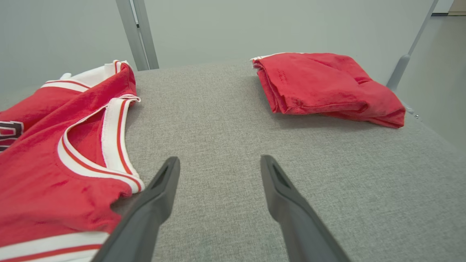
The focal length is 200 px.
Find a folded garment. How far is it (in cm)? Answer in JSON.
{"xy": [327, 83], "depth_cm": 22.1}
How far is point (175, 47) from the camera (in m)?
0.662
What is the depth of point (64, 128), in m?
0.225
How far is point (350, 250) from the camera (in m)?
0.143
